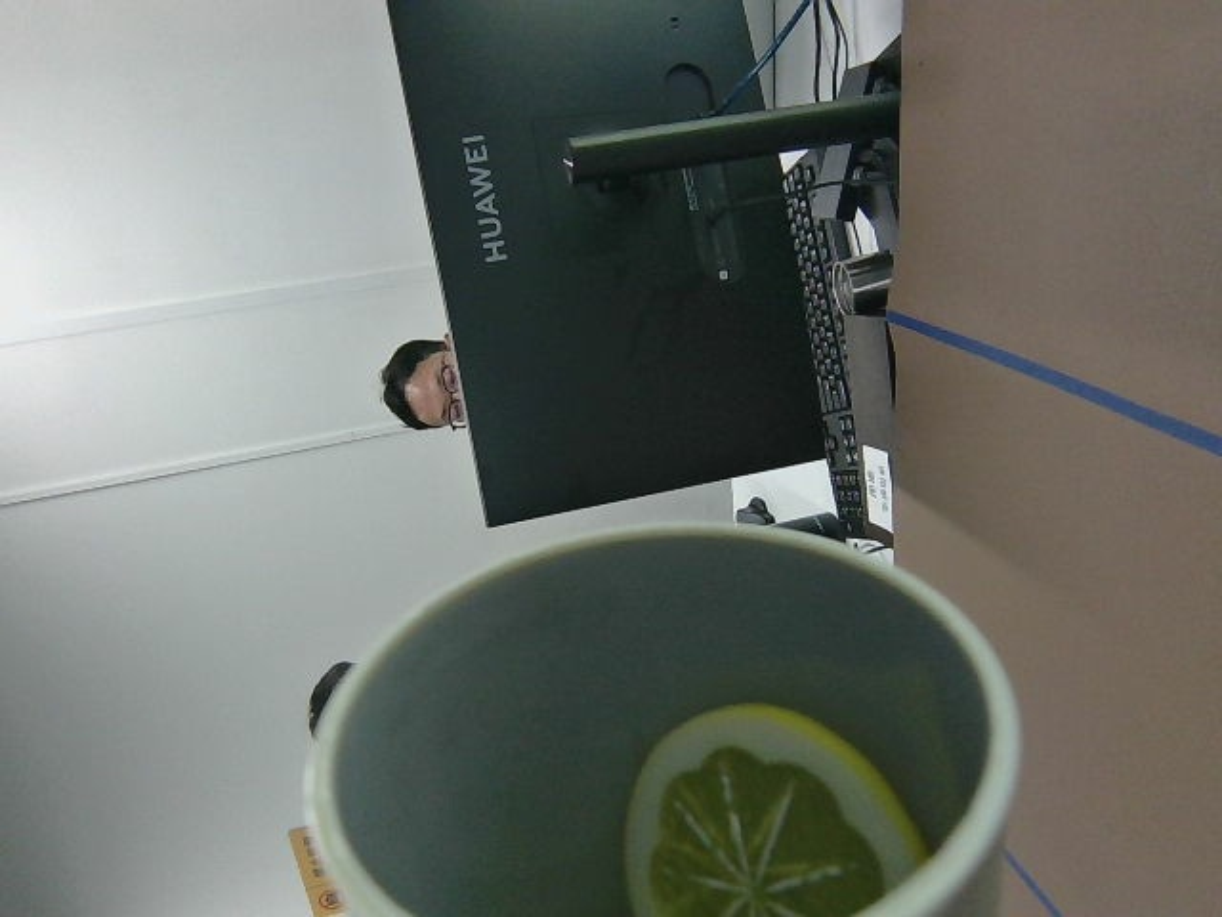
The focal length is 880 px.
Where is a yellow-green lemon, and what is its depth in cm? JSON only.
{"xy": [764, 822], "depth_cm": 13.9}
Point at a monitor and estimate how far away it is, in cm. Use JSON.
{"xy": [611, 249], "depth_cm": 76.1}
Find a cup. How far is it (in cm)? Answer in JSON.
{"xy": [573, 707], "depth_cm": 14.9}
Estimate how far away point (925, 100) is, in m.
0.613
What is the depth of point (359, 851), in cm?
12.1
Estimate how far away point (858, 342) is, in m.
0.849
